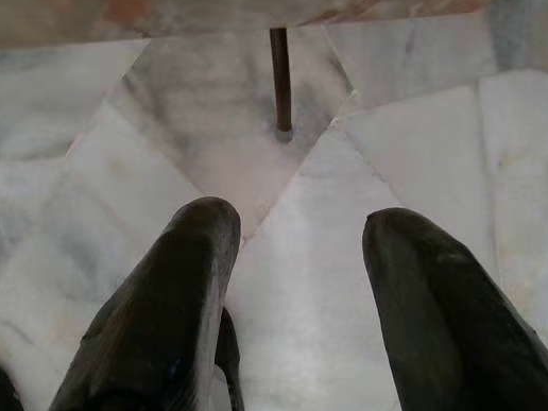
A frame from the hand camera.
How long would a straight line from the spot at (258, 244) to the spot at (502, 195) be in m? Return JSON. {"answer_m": 0.400}
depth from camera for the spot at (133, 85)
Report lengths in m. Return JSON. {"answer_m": 0.681}
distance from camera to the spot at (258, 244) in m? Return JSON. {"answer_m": 0.671}
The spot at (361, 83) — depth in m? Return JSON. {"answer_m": 0.691}
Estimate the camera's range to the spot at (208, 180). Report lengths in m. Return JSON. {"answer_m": 0.674}
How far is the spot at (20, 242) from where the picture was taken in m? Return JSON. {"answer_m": 0.658}
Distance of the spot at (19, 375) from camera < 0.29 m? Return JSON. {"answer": false}
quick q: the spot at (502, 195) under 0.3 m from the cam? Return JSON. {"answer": false}
